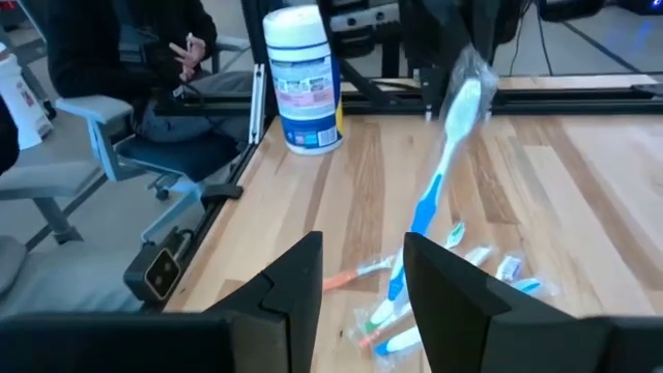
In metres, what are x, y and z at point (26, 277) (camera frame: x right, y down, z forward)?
(-0.589, 0.172, 0.644)

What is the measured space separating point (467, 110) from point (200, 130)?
1259mm

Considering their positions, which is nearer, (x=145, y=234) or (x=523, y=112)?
(x=523, y=112)

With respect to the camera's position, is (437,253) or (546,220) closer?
(437,253)

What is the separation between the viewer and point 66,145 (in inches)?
97.81

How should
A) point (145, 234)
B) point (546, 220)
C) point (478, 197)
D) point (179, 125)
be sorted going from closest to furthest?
1. point (546, 220)
2. point (478, 197)
3. point (179, 125)
4. point (145, 234)

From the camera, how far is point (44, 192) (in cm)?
69.0

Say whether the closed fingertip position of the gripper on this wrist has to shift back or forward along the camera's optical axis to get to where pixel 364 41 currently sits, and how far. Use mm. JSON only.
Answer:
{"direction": "forward", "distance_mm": 147}

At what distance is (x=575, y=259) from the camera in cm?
37.4

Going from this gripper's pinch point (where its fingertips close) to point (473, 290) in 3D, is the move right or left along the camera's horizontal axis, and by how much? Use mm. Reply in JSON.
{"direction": "right", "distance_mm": 18}

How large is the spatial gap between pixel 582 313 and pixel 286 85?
455 mm

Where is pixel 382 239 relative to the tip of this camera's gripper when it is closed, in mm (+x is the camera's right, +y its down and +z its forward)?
(53, 46, 312)

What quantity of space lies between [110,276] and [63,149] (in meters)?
2.368

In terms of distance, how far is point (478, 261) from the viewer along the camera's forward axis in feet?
1.250

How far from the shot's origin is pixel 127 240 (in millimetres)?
1657

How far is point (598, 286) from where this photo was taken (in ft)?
1.135

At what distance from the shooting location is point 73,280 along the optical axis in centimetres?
66.2

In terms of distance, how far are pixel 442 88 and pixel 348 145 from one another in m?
0.249

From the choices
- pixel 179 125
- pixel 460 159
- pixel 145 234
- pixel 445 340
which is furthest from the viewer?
pixel 145 234

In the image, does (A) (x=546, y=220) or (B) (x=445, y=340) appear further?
(A) (x=546, y=220)

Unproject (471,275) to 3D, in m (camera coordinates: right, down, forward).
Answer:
(0.031, 0.019, 0.073)

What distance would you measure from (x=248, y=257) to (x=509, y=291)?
1.252 ft

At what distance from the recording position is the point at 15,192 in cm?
69.2

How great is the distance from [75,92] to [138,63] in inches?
22.62

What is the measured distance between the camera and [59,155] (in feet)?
7.765

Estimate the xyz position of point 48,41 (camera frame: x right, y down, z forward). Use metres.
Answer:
(-0.851, -0.438, 1.001)

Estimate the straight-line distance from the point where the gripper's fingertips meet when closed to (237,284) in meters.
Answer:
0.315
